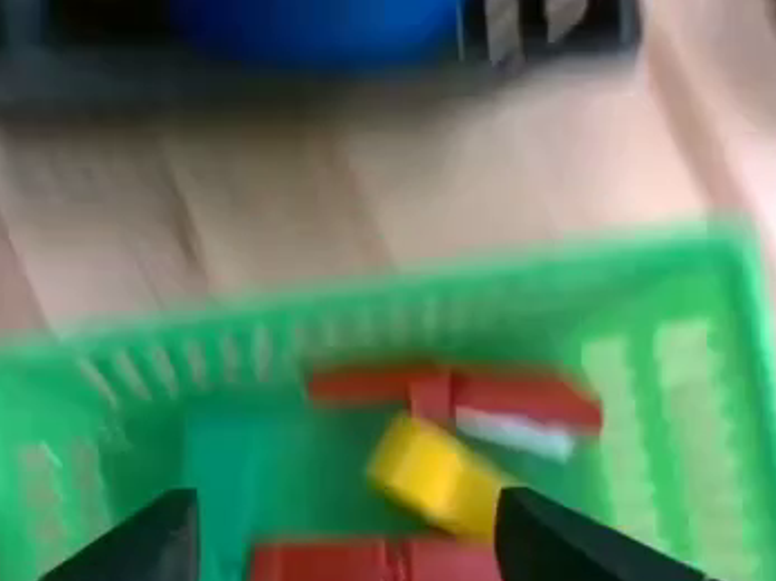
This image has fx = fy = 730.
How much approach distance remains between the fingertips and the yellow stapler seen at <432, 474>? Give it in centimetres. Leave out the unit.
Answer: 5.8
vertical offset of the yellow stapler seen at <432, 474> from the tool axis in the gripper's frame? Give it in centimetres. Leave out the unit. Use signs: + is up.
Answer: -2.3
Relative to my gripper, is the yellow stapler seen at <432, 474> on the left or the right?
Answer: right
